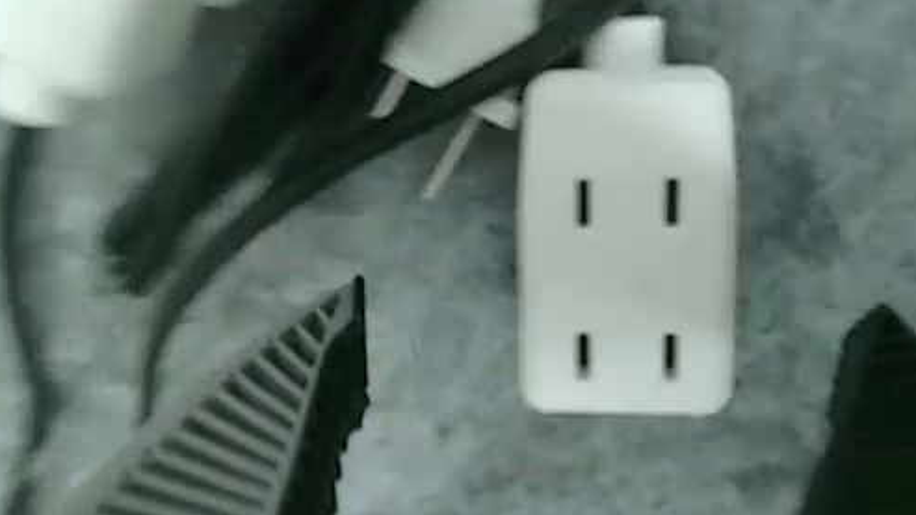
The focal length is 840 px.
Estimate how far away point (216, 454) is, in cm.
9.0
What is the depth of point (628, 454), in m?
0.151
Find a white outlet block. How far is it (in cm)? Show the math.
Position in the image: (627, 246)
Opposite edges: (627, 19), (627, 413)
Span in pixels = 413 - 19 = 394 px
True span ≈ 5.9 cm
Depth = focal length · true span / span in pixels = 840 · 5.9 / 394 = 12.6 cm
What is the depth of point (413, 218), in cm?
14.6
